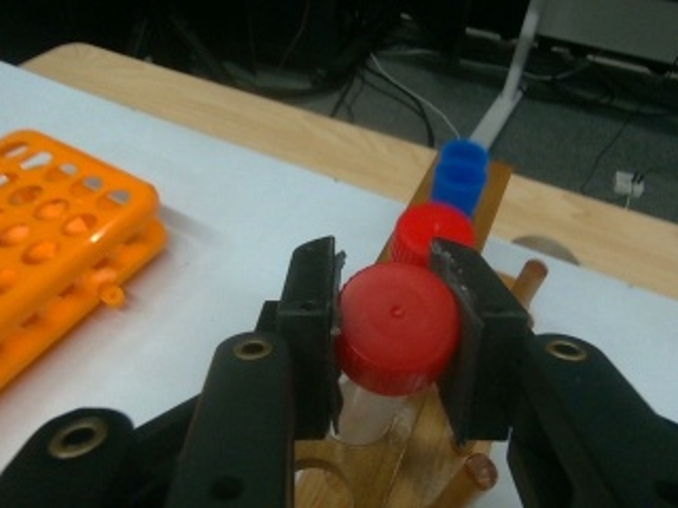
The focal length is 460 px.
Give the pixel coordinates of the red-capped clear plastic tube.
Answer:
(397, 329)

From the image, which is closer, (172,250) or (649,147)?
(172,250)

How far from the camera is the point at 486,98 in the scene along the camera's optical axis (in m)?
1.62

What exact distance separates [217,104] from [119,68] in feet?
0.44

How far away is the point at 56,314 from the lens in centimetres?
23.1

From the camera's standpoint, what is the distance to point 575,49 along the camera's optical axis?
1.78m

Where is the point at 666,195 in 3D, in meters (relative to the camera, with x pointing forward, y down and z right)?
(1.288, -0.163, 0.918)

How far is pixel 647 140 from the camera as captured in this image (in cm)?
146.1

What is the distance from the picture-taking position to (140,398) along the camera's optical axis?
22.4cm

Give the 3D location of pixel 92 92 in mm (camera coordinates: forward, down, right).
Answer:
(450, -160, -243)

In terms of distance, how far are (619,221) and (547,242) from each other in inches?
2.57

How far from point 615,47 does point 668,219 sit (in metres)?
0.53

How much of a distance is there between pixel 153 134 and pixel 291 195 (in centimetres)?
13.7

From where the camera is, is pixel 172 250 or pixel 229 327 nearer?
pixel 229 327

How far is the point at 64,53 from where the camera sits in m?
0.50

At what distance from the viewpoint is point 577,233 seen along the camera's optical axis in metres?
0.33

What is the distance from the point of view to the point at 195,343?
0.802 feet

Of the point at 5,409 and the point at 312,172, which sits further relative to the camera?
the point at 312,172
